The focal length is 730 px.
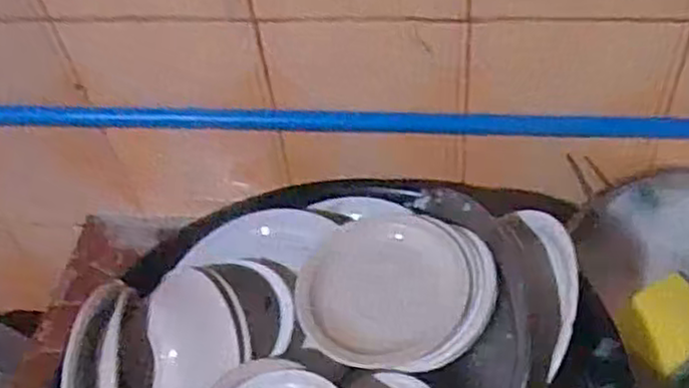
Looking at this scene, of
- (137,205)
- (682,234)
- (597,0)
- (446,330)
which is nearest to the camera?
(446,330)

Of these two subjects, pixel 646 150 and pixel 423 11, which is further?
pixel 646 150

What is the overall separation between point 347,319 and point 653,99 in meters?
0.382

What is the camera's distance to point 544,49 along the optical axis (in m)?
0.704

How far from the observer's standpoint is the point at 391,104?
0.755 metres

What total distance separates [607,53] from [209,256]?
423 mm

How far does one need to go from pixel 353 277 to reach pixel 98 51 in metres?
0.371

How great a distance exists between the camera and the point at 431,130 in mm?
785

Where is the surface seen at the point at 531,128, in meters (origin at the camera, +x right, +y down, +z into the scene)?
(0.200, -0.068, 0.775)

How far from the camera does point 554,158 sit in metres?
0.789

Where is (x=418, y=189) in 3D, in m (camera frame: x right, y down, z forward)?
(0.074, -0.003, 0.711)

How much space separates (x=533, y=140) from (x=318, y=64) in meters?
0.244

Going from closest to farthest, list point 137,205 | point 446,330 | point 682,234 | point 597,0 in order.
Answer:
1. point 446,330
2. point 597,0
3. point 682,234
4. point 137,205

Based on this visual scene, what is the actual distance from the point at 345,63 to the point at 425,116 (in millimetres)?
105

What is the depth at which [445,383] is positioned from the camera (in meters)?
0.577

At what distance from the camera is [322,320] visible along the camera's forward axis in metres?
0.586

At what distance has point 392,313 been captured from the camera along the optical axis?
0.579 meters

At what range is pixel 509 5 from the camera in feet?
2.215

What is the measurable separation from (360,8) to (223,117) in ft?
0.618

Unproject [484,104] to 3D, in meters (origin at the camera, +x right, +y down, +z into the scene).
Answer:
(0.144, -0.088, 0.746)

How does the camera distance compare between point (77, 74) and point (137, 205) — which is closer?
point (77, 74)

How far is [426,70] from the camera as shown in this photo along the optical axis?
0.720m

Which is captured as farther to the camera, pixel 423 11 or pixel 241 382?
pixel 423 11
